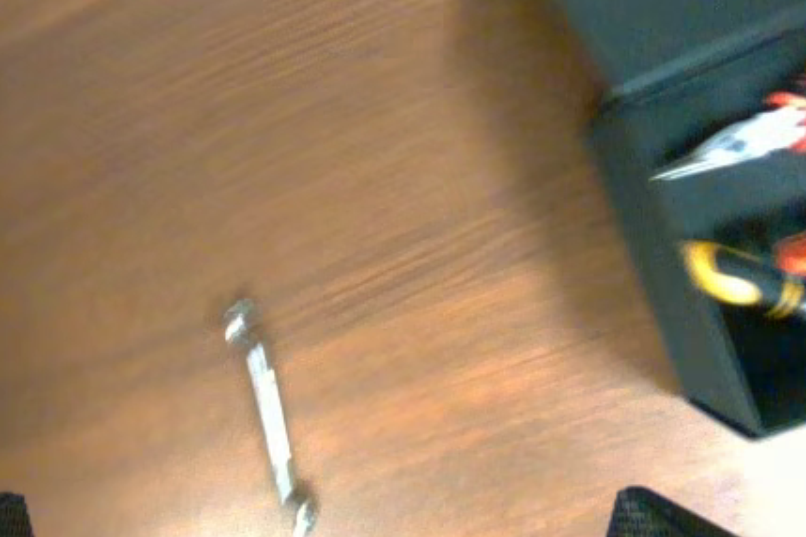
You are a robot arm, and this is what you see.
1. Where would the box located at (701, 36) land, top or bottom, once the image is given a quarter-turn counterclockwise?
top
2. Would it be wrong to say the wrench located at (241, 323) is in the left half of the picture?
no
